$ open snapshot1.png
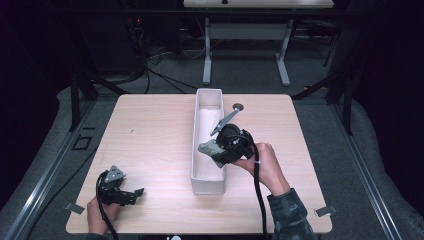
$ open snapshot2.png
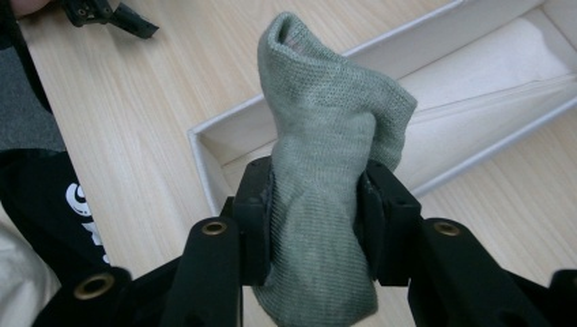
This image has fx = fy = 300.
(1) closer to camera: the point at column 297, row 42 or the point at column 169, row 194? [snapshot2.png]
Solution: the point at column 297, row 42
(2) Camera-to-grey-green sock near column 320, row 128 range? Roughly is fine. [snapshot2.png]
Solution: about 0.09 m
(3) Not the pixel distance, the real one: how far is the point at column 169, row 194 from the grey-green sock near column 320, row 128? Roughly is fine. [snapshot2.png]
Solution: about 0.23 m
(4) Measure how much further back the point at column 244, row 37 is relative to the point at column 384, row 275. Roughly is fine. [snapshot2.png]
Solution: about 0.24 m
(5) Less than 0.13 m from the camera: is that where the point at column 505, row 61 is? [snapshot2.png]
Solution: no
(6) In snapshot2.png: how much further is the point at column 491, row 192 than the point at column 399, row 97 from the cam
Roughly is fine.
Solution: about 0.19 m
